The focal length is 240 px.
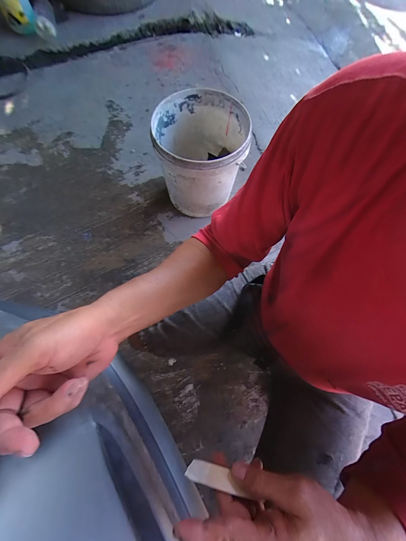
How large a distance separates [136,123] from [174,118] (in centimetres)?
42.8

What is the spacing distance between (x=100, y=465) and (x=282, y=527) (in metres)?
0.19

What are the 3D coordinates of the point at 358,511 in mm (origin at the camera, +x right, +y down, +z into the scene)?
(158, 245, 239)

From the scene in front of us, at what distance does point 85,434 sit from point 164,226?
0.76 meters

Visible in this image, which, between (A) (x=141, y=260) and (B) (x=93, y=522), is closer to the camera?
(B) (x=93, y=522)

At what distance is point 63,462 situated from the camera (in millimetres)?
228

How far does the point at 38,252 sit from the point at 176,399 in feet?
2.38

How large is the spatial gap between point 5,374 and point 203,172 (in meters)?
0.64

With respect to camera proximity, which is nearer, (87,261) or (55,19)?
(87,261)

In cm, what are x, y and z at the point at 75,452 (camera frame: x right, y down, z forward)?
(-13.0, 18.6, 24.0)

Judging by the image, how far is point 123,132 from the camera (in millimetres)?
1073

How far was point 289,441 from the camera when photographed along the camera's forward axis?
442 mm

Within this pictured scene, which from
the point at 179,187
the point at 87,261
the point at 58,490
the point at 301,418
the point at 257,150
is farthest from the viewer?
the point at 257,150

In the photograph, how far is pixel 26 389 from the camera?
0.21m

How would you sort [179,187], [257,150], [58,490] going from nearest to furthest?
1. [58,490]
2. [179,187]
3. [257,150]

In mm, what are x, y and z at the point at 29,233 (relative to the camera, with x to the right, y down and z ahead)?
(-658, -141, 894)

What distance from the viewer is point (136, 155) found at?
1040mm

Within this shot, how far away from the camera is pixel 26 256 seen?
86.6 centimetres

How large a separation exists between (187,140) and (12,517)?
0.95 metres

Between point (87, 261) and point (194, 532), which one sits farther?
point (87, 261)

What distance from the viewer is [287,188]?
25.1cm

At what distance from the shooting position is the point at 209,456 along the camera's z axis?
2.300 feet

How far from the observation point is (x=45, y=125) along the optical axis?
1.08 meters
